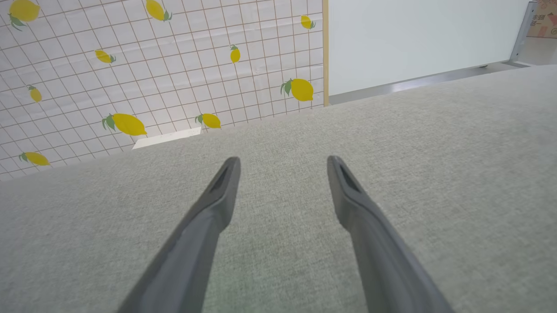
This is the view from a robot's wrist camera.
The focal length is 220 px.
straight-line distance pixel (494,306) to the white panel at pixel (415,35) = 44.8 inches.
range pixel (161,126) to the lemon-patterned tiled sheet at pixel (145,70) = 7.2 inches.
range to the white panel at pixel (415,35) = 36.2 inches.
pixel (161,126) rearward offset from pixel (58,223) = 22.4 inches.
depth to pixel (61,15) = 19.5 inches.
